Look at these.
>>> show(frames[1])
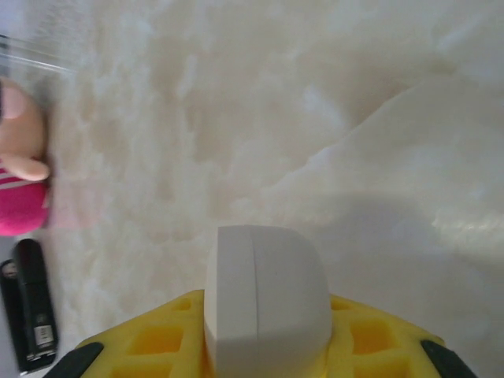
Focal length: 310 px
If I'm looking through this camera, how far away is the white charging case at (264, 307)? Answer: Approximately 6.3 cm.
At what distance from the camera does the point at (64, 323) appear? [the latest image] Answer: Approximately 34.6 cm.
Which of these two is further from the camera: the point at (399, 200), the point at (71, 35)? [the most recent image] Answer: The point at (71, 35).
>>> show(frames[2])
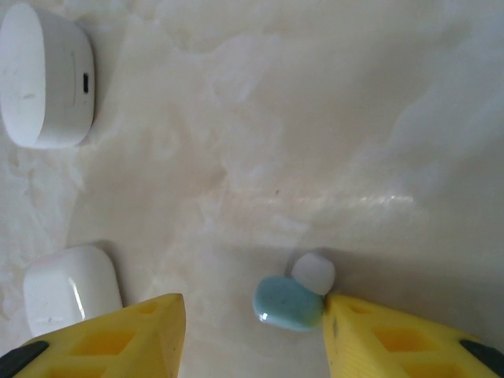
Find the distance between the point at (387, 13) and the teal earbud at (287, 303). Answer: Approximately 8.2 cm.
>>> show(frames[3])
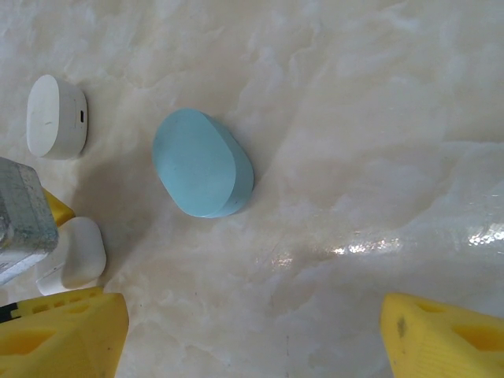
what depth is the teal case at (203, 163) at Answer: Approximately 14.6 cm.
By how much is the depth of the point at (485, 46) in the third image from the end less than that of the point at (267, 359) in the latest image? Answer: 6.9 cm.
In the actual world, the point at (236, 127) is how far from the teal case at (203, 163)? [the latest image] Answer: Approximately 3.5 cm.
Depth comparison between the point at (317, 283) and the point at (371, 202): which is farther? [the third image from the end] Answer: The point at (371, 202).
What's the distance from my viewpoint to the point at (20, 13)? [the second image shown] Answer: Approximately 12.5 cm.
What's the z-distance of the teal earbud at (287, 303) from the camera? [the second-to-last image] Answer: Approximately 8.5 cm.
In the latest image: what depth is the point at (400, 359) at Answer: Approximately 8.3 cm.
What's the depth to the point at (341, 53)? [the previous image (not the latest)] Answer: Approximately 8.7 cm.
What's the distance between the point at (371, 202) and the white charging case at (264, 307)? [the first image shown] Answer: Approximately 5.9 cm.
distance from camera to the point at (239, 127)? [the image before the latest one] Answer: Approximately 10.6 cm.
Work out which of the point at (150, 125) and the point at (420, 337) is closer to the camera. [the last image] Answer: The point at (420, 337).
